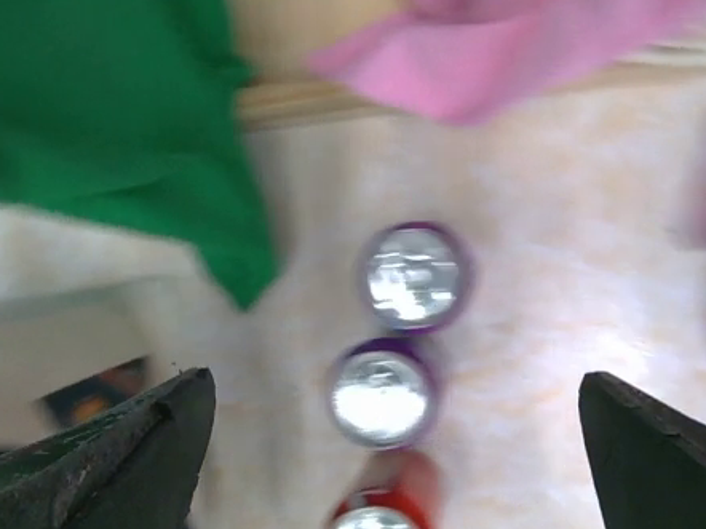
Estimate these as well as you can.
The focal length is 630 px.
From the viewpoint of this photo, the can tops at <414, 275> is 13.4 inches away.
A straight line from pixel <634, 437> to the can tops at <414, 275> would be 9.2 inches long.
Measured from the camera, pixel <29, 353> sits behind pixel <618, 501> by 8.8 inches.
